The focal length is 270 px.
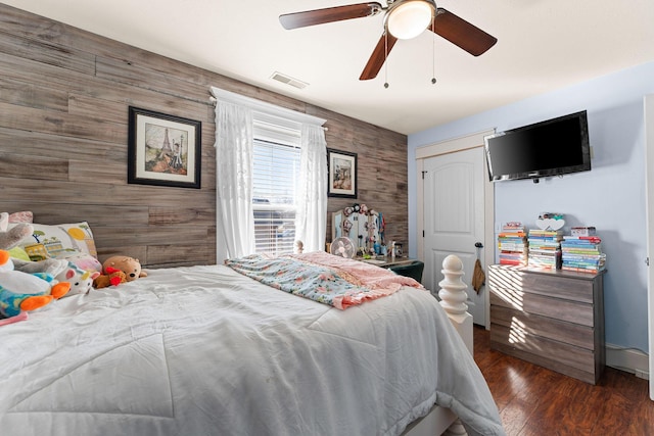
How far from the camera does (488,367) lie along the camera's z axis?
232 cm

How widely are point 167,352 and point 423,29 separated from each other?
1.63m

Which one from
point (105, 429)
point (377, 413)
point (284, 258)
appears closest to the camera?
point (105, 429)

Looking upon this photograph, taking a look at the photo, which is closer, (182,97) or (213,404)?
(213,404)

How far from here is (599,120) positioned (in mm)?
2461

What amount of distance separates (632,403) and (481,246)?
66.1 inches

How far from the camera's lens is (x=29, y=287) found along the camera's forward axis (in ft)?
3.37

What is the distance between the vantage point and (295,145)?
9.53 ft

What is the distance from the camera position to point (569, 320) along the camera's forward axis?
215 cm

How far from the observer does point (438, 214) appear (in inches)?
145

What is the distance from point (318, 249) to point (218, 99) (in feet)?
5.57

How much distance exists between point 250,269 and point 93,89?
1.66 metres

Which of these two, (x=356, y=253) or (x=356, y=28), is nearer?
(x=356, y=28)

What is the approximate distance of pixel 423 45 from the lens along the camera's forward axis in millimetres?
1973

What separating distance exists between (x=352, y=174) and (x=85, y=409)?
3.08 m

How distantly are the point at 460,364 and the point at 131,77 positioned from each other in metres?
2.73

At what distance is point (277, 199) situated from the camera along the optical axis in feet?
9.20

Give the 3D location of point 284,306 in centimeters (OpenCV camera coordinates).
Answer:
(-16, 33, 101)

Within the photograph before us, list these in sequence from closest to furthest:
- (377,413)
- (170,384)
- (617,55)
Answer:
(170,384) < (377,413) < (617,55)

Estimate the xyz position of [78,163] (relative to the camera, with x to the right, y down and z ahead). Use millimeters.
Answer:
(-1659, -361, 1816)

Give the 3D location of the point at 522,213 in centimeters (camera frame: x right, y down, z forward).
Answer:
(210, -4, 292)

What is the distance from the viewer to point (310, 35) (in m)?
1.88

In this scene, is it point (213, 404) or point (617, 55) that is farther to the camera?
point (617, 55)
